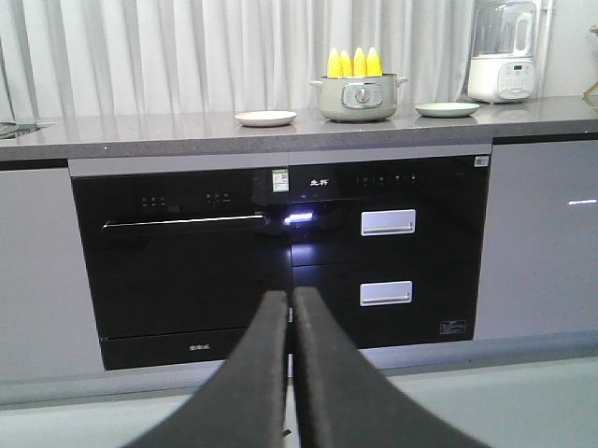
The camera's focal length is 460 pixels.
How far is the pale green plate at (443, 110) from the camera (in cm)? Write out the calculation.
Physical span ≈ 17.9 cm
Endpoints: (416, 110), (476, 110)
Span in pixels = 476 − 416 = 60 px
Distance = focal length × physical span / span in pixels = 460 × 17.9 / 60 = 137.2 cm
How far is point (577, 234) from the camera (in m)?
1.444
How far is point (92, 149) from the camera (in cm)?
122.4
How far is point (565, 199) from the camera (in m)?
1.400
